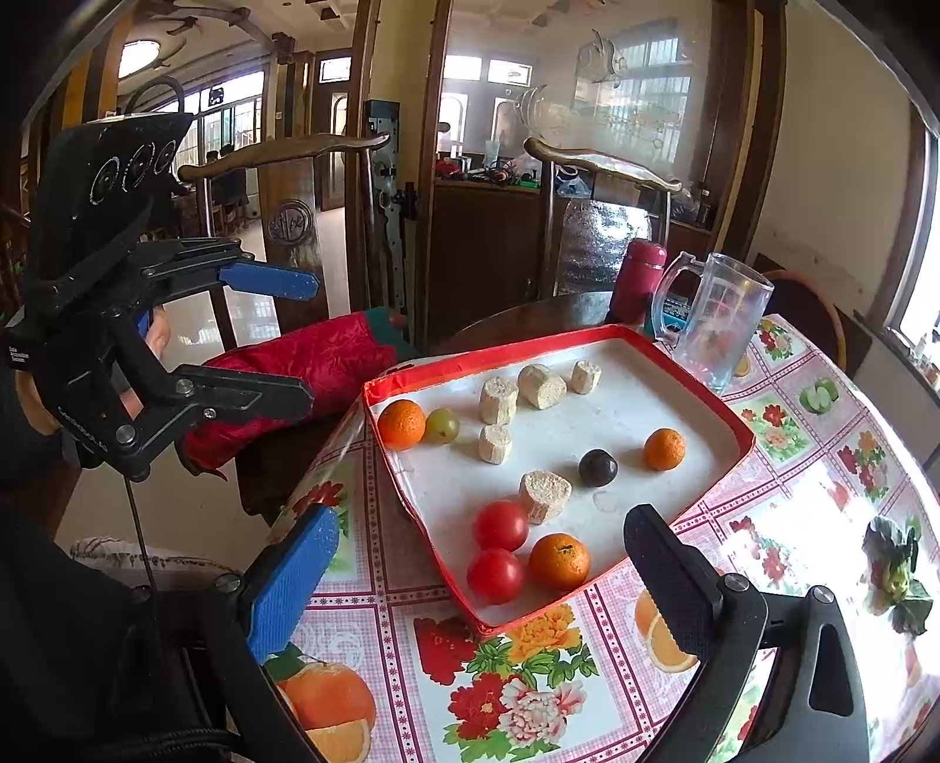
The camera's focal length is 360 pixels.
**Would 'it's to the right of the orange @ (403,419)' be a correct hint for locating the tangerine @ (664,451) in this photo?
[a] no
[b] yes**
b

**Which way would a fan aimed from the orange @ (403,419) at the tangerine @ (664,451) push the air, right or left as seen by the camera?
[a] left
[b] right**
b

